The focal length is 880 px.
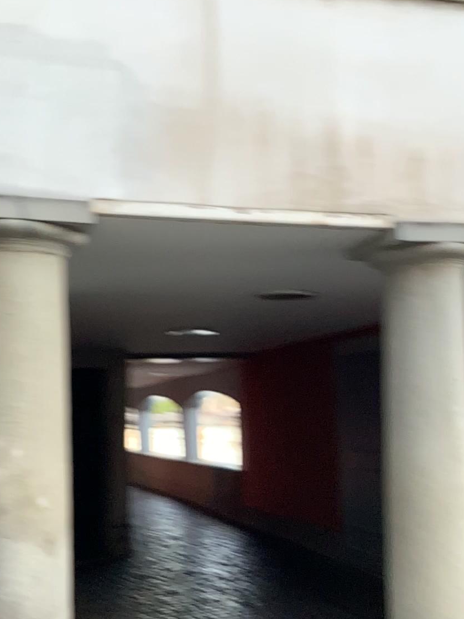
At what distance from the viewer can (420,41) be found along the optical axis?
3613 mm

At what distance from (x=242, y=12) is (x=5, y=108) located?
966mm

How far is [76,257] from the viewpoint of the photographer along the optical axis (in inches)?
161

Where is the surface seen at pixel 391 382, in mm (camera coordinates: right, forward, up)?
(670, 3667, -304)

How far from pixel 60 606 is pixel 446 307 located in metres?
1.86

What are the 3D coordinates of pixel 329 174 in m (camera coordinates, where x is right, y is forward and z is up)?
(0.38, 3.42, 0.52)

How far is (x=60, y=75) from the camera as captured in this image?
3.17m

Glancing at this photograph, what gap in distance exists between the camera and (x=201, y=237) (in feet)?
11.9

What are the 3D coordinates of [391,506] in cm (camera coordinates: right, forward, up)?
(65, 356, -81)

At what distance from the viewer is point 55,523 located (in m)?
2.97

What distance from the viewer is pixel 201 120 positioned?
3.30m

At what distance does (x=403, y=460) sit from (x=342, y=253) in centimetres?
93

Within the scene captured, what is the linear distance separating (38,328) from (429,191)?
5.28ft

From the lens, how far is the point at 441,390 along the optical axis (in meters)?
3.50

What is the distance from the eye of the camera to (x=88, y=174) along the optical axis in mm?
3165

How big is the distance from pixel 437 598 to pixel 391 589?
0.63 ft

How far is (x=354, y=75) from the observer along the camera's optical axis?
11.5ft
